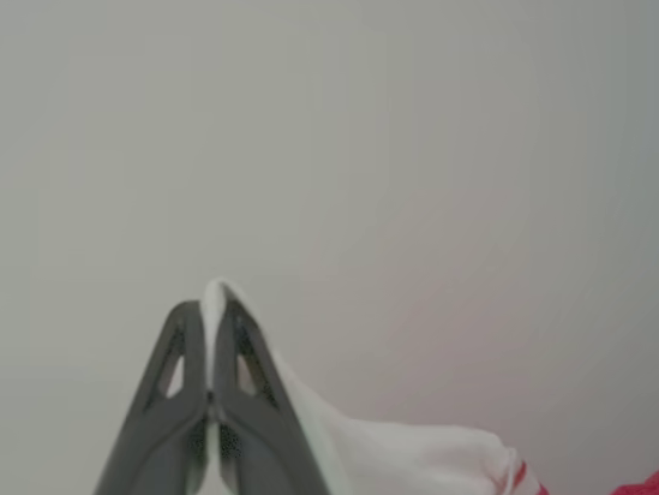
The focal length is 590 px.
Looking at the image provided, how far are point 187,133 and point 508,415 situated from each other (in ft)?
0.714

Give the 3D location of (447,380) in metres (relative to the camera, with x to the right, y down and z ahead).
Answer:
(0.053, 0.062, 0.292)

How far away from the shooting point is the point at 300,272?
28.5 cm

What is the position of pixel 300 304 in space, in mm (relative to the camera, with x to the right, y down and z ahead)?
(-14, 26, 275)

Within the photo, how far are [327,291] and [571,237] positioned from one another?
14.2 cm

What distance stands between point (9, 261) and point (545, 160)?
1.001ft

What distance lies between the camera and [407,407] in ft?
0.935

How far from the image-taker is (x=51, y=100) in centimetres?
28.6

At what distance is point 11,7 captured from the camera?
0.263 meters

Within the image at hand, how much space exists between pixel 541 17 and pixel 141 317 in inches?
11.73

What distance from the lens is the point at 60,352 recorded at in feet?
0.919

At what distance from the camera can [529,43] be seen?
376 mm

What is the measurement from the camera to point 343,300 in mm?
282

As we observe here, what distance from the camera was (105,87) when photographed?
29.5cm

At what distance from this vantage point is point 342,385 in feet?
0.905

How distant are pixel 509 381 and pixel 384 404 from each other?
70 millimetres

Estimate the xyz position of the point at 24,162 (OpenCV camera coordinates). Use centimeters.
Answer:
(-15.2, -4.2, 27.4)

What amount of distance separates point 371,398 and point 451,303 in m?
0.061
